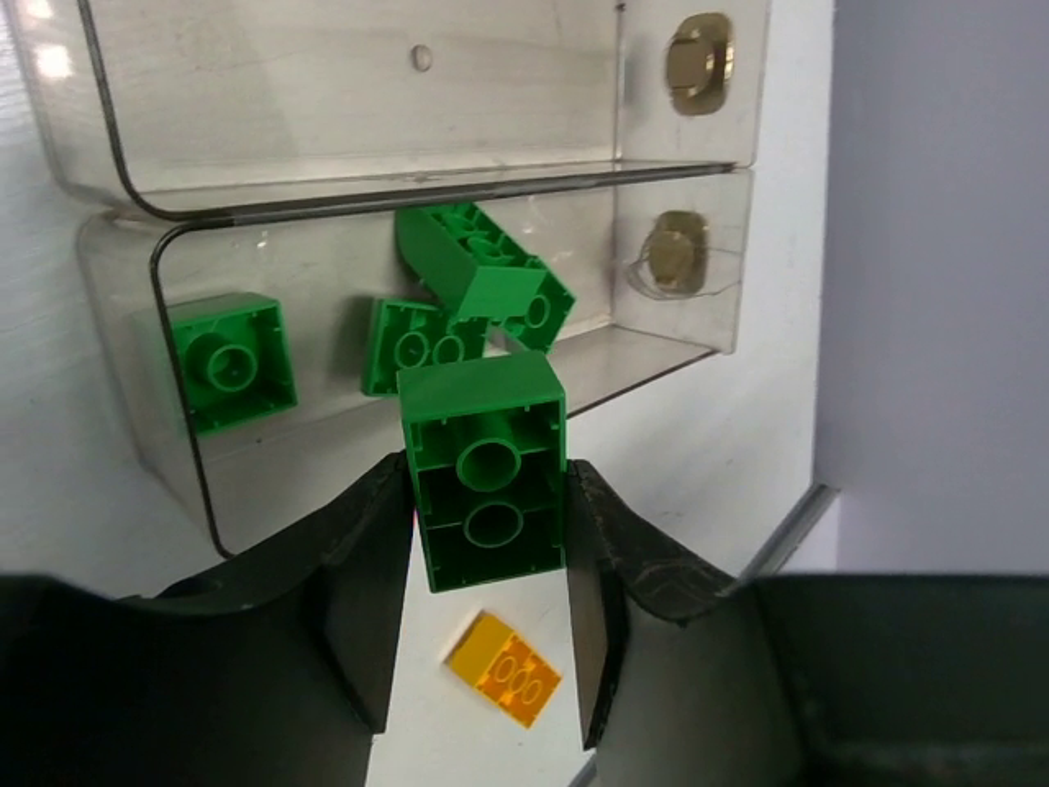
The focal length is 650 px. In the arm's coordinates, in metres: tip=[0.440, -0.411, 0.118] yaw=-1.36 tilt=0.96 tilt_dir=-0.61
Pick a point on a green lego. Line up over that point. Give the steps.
Green lego: pixel (231, 345)
Where the gripper would land: (489, 472)
Offset right in the image ≈ -0.028 m
Offset up in the image ≈ 0.024 m
Image right, in the arm's axes = (cos(yaw), sin(yaw)) = (cos(-1.36), sin(-1.36)) = (0.209, -0.978)
Image up, in the arm's axes = (-sin(yaw), cos(yaw)) = (0.978, 0.209)
Move = offset right × image right + offset up × image up = -0.028 × (0.209, -0.978) + 0.024 × (0.978, 0.209) = (0.018, 0.032) m
Goal = tip + move = (0.440, -0.411) + (0.018, 0.032) = (0.458, -0.379) m
Distance to move = √(0.018² + 0.032²) = 0.037 m
Already lined up (within 0.02 m)? 0.037 ≥ 0.02, so no
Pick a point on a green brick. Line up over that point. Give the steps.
Green brick: pixel (464, 258)
Where the gripper would land: (489, 472)
Offset right in the image ≈ 0.043 m (measured in the arm's xy plane; from this camera angle, the point appears left of the landing spot)
Offset up in the image ≈ 0.043 m
Image right, in the arm's axes = (cos(yaw), sin(yaw)) = (cos(-1.36), sin(-1.36)) = (0.209, -0.978)
Image up, in the arm's axes = (-sin(yaw), cos(yaw)) = (0.978, 0.209)
Move = offset right × image right + offset up × image up = 0.043 × (0.209, -0.978) + 0.043 × (0.978, 0.209) = (0.051, -0.033) m
Goal = tip + move = (0.440, -0.411) + (0.051, -0.033) = (0.491, -0.444) m
Distance to move = √(0.051² + (-0.033)²) = 0.061 m
Already lined up (within 0.02 m)? 0.061 ≥ 0.02, so no
